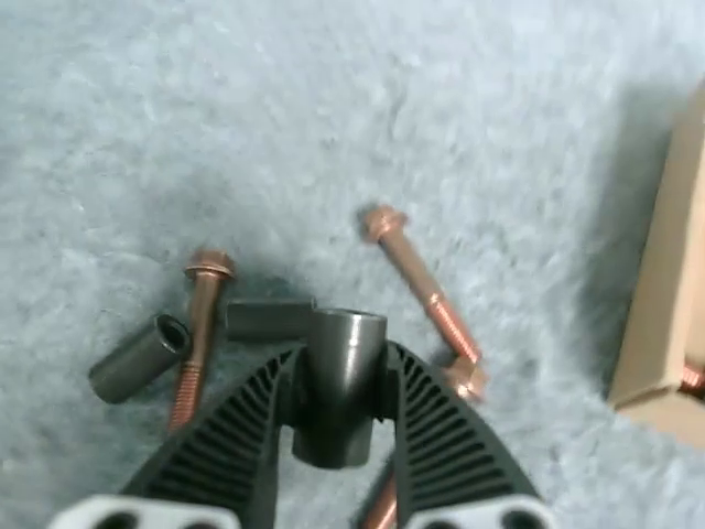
### For this photo, is the surface at (390, 33) or the surface at (610, 171) closer to the camera?
the surface at (610, 171)

### Estimate the real-world distance between the surface at (340, 57) and the surface at (121, 43). Report lengths in cm. A rough figure will do. Say it as you would aloud.
twelve centimetres

### Could you estimate how far the surface at (14, 435) is from the camera? Report lengths in cm. A rough figure will do. Say it as you would aloud.
eighteen centimetres

### How much distance separates the camera from the surface at (340, 57)? Report lengths in cm. A rough figure will do. Say it as you would aloud.
twenty-six centimetres

